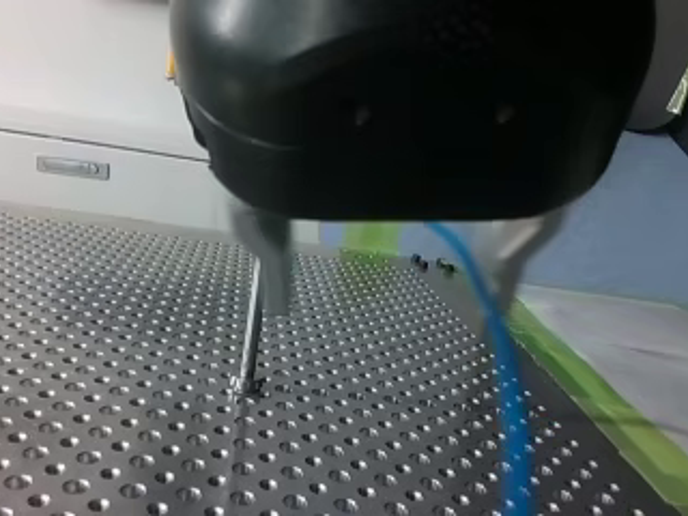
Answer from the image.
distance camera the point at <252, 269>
Approximately 22.9 in.

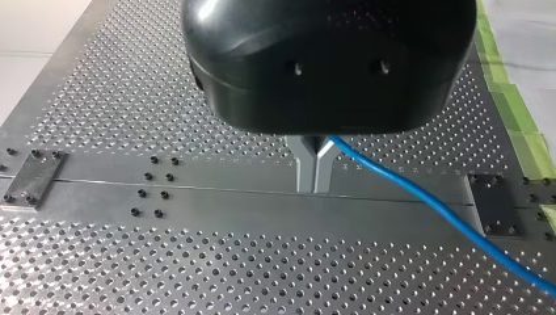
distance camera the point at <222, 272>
Approximately 18.5 in.

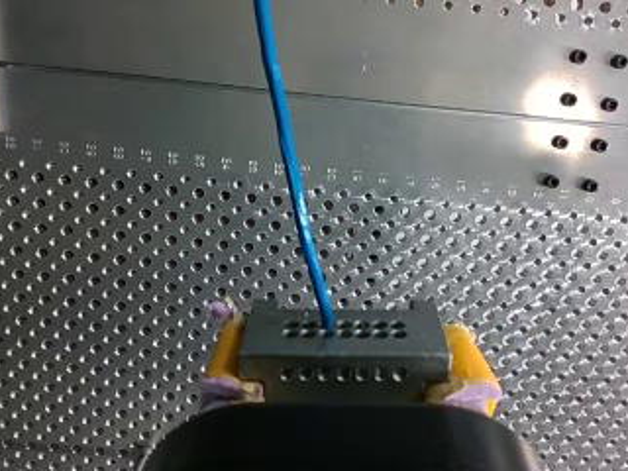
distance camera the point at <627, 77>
Approximately 16.7 in.

